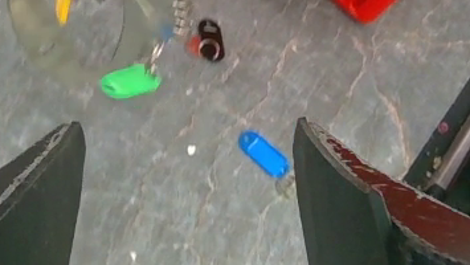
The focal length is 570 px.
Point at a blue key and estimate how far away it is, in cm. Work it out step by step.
Position in the image: (254, 143)
Opposite edges: (243, 134), (285, 173)
Span in the image = sqrt((285 - 243)^2 + (173 - 134)^2) = 57 px
Actual span ≈ 4.7 cm
Distance = focal length * actual span / span in the image = 570 * 4.7 / 57 = 47.0 cm
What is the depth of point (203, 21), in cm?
54.2
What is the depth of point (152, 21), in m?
0.238
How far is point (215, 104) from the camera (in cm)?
50.0
